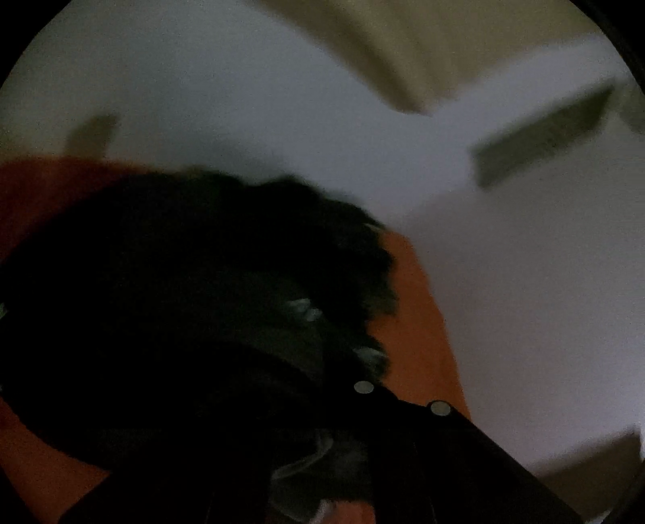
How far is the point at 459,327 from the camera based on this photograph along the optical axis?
2.551ft

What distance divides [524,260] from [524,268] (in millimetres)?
26

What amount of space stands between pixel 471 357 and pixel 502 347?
0.414 ft

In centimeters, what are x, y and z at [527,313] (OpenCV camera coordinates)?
(70.6, 14.0, 61.7)

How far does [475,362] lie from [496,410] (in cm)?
23.7

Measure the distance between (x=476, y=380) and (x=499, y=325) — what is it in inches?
8.69

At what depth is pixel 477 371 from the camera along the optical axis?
0.724 metres

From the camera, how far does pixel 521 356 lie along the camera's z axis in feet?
2.030

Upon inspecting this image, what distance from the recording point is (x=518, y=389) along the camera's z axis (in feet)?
2.001

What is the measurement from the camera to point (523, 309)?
629mm

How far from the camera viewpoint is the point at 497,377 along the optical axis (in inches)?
26.44

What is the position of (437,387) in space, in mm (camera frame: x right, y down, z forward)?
(347, 343, 622)

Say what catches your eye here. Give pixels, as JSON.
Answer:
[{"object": "orange cover", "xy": [415, 322]}, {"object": "black garment", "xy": [181, 282]}]

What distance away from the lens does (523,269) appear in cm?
63.0

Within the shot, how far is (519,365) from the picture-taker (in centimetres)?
62.3
